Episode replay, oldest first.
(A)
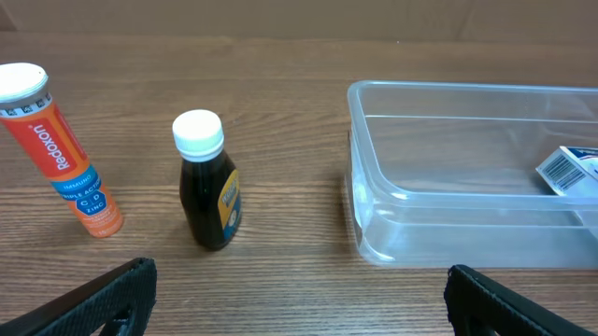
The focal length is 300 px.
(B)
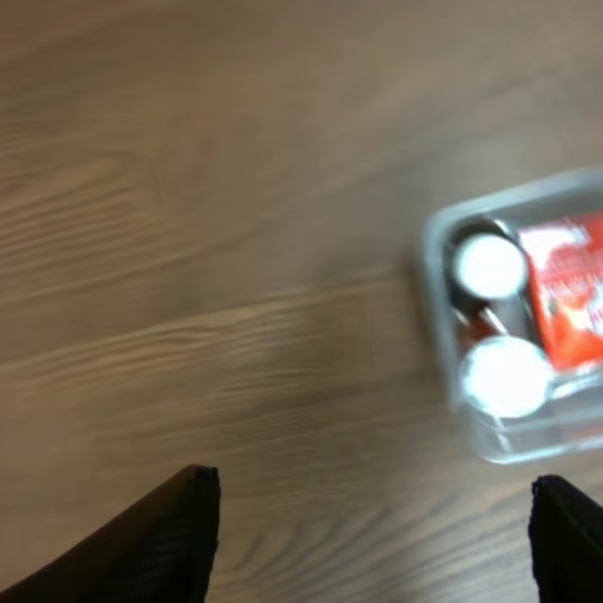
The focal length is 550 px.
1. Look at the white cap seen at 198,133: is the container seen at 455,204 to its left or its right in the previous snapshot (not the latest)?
Right.
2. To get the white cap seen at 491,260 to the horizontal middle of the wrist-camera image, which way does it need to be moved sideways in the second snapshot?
Left.
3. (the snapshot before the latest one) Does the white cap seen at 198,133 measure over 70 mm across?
No.
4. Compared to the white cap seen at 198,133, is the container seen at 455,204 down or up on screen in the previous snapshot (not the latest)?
Down.
